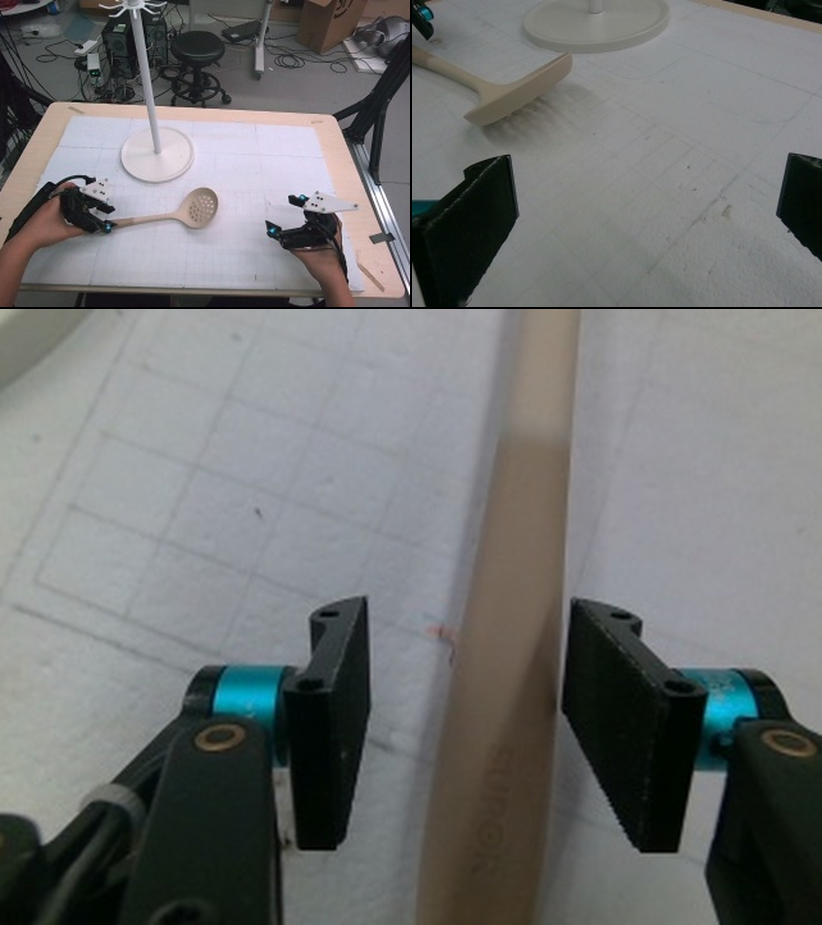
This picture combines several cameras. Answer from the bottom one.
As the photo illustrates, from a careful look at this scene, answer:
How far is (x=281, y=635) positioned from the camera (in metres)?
0.128

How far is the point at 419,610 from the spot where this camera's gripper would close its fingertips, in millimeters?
20

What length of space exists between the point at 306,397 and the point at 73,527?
65mm

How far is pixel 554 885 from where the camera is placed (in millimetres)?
118

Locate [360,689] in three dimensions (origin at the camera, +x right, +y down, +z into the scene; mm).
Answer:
(-8, 12, 93)

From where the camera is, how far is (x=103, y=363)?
14.1 cm

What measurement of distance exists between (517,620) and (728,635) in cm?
6.0

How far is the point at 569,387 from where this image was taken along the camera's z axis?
0.132 m

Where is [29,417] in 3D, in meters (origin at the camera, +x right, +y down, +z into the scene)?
(-0.095, -0.050, 0.139)

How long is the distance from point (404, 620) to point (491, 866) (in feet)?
0.186

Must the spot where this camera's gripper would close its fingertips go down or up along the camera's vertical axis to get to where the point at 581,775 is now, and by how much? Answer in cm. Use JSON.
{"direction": "down", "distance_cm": 2.7}

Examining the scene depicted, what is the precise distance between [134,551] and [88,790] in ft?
0.180

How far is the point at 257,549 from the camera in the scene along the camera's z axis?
132mm

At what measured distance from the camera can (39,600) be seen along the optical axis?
0.130 m

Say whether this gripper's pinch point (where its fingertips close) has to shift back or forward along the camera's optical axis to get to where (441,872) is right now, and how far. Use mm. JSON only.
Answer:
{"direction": "back", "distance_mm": 20}

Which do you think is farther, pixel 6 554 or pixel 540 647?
pixel 6 554

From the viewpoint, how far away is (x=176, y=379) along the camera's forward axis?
0.140 m

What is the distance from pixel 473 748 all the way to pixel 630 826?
0.028 metres

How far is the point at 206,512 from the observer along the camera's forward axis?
0.438 ft

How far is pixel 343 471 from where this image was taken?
13.5 cm

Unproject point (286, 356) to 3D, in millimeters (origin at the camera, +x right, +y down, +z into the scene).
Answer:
(-31, -66, 141)

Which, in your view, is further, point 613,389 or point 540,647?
point 613,389

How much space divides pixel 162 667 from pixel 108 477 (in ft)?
0.161

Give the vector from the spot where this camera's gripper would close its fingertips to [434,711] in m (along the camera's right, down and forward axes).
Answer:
(-0.005, 0.013, 0.011)
